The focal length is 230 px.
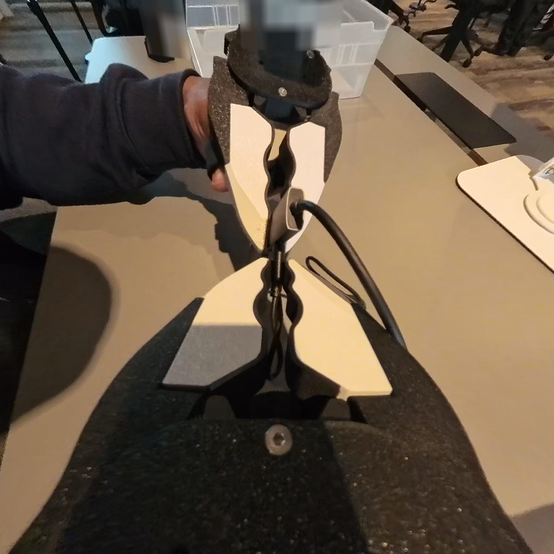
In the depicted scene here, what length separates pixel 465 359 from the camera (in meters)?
0.214

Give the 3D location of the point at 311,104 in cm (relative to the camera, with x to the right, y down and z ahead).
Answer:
(2.4, -11.8, 15.9)

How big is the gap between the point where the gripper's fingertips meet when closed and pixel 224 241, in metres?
0.140

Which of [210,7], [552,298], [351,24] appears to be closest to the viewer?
[552,298]

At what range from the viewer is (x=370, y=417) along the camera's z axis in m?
0.058

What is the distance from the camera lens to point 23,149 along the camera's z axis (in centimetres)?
22.5

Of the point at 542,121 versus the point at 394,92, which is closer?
the point at 394,92

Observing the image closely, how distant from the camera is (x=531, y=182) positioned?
0.335 m

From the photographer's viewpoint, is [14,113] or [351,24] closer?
[14,113]

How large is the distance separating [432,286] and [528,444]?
0.468ft

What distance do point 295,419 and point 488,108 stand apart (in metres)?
0.632

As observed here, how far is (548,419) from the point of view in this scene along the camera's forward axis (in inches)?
7.63

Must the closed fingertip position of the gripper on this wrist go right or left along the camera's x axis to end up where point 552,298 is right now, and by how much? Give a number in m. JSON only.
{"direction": "right", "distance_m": 0.295}

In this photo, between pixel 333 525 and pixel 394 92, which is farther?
pixel 394 92

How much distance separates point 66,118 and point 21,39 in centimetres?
370.6

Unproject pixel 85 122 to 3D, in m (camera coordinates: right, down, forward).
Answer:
(-0.178, -0.143, 0.216)

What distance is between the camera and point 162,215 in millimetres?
279

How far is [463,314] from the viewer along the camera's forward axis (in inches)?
9.30

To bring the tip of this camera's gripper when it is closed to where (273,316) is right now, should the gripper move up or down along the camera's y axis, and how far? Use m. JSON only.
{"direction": "down", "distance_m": 0.029}

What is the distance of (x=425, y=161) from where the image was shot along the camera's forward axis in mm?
355

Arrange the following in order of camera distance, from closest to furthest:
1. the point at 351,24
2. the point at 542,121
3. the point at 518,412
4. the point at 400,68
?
the point at 518,412 → the point at 351,24 → the point at 400,68 → the point at 542,121

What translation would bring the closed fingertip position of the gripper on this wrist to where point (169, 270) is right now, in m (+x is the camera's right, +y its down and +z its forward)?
(-0.114, 0.002, 0.100)

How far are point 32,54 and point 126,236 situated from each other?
3.339 metres

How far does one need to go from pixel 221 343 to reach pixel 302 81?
0.179m

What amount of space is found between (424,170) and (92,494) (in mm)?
439

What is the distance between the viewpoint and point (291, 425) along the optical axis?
0.172 feet

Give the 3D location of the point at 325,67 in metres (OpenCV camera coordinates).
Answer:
(0.035, -0.149, 0.166)
